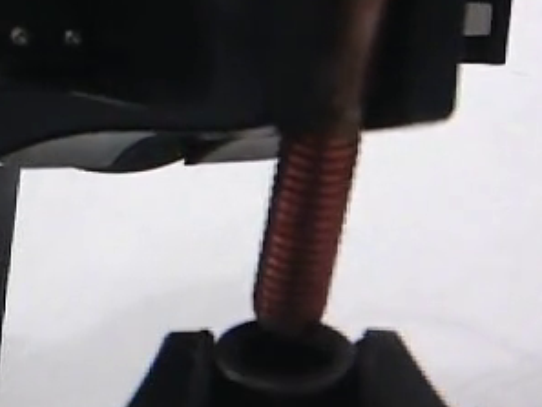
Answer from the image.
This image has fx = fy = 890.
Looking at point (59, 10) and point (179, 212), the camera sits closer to point (59, 10).
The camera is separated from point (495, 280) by 0.372 metres.
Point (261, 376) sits 0.101 metres from the camera.
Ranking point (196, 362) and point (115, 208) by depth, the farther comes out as point (115, 208).
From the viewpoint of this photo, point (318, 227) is 0.100 metres away.
